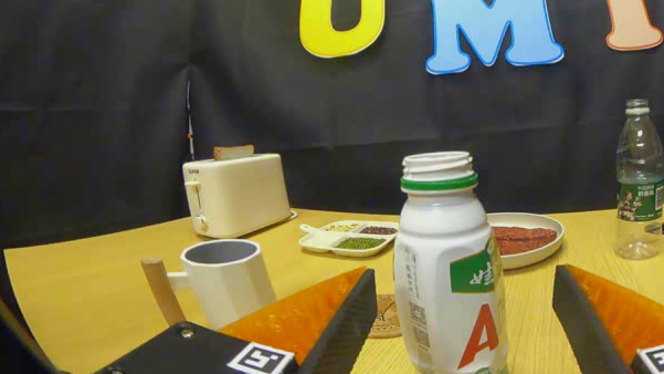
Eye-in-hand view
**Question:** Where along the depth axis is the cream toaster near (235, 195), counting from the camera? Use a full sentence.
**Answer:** From where the picture was taken, the cream toaster near (235, 195) is about 70.8 cm away.

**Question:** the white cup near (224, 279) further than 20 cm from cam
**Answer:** yep

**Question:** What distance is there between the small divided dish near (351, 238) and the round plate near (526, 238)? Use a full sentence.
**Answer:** The vector from the small divided dish near (351, 238) to the round plate near (526, 238) has a length of 28.8 cm.

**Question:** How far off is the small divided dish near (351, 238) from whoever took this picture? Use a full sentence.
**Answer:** The estimated depth of the small divided dish near (351, 238) from the camera is 62.0 cm.

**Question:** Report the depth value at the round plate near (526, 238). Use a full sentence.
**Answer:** The round plate near (526, 238) is at a depth of 44.5 cm.

